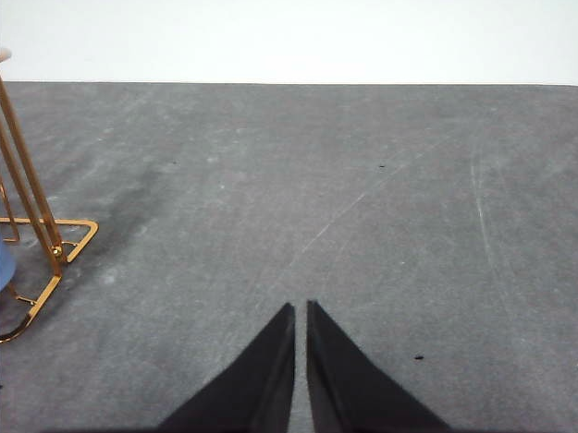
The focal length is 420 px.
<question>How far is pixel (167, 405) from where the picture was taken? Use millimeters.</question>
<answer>223 mm</answer>
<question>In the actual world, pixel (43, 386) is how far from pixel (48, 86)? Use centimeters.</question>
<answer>59.5 cm</answer>
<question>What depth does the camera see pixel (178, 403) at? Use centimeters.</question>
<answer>22.3 cm</answer>
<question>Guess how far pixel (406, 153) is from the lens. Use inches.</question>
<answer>18.3 in</answer>
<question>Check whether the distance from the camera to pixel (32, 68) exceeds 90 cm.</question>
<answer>no</answer>
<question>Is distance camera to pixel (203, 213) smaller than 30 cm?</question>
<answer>no</answer>
